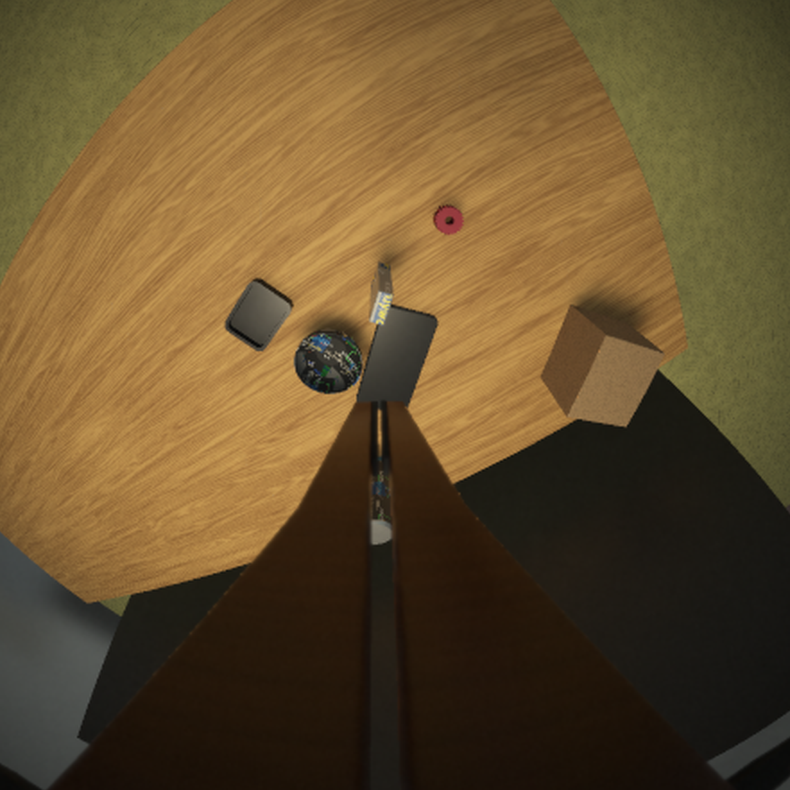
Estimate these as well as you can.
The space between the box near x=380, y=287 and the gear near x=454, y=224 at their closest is 7.0 centimetres.
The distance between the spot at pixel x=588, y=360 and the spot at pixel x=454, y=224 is 21.9 centimetres.
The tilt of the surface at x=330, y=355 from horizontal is 2°.
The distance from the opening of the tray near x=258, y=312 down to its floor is 1.0 centimetres.
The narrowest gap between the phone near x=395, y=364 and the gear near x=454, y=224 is 10.2 centimetres.
